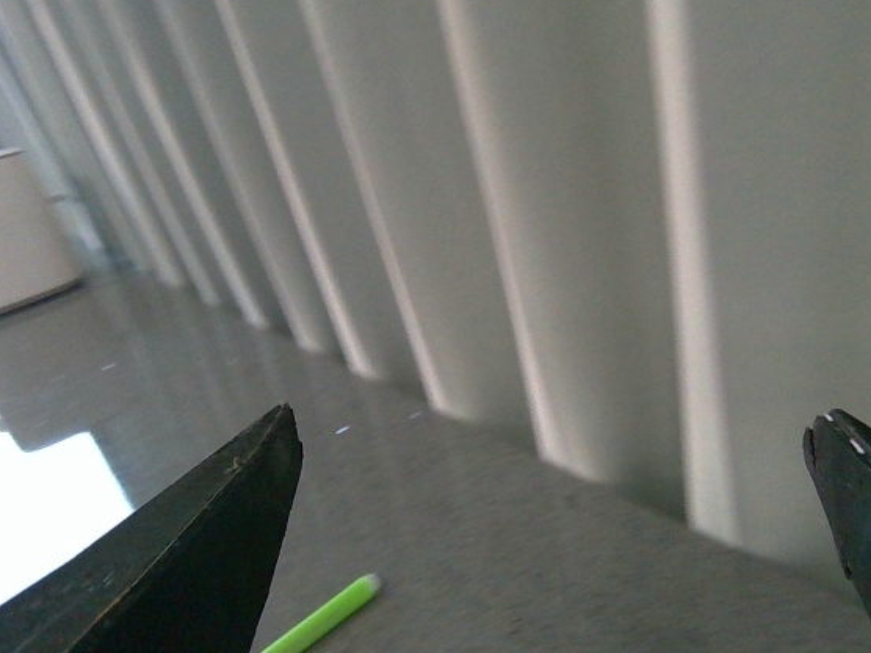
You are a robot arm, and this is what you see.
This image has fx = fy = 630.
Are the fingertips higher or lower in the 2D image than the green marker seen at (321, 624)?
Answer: higher
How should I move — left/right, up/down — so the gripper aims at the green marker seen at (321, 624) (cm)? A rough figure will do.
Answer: 12 left; 34 down
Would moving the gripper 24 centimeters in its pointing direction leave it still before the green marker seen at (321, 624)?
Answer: no
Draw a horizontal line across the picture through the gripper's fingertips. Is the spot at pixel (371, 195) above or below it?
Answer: above
